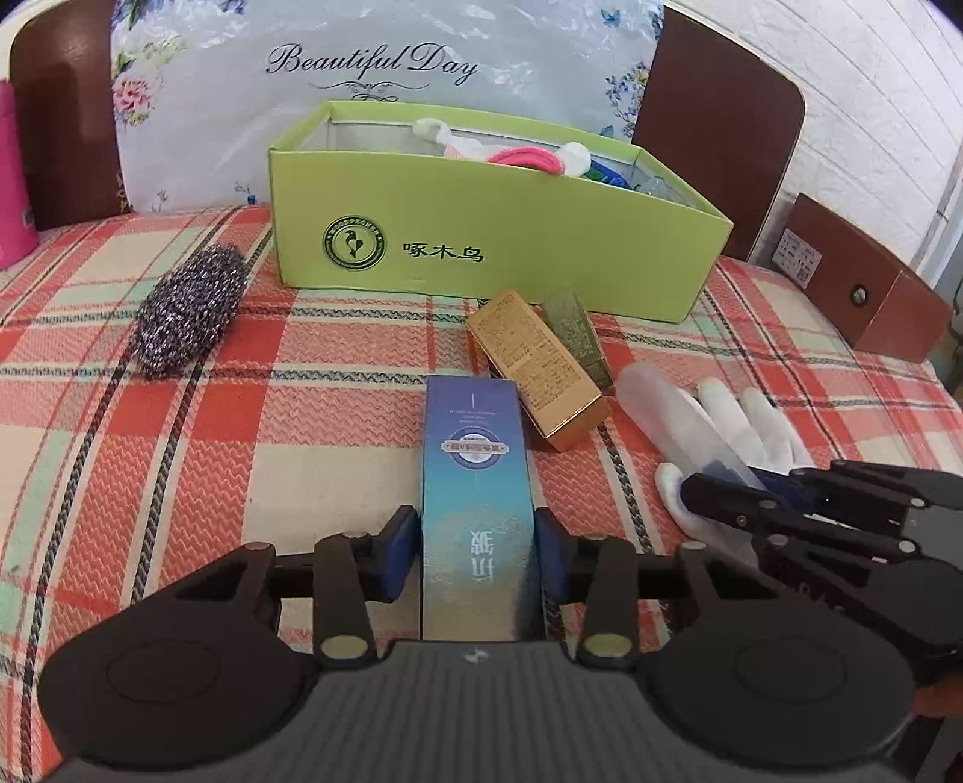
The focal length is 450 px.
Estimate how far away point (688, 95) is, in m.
0.31
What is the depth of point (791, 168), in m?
0.39
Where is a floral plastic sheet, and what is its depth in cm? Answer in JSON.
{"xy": [212, 80], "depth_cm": 24.8}
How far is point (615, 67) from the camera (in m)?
0.29
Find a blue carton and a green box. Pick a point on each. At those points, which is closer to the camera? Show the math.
Blue carton: at (479, 567), depth ≈ 12.7 cm
Green box: at (369, 205), depth ≈ 21.5 cm
Depths: 12.7 < 21.5
Closer: blue carton
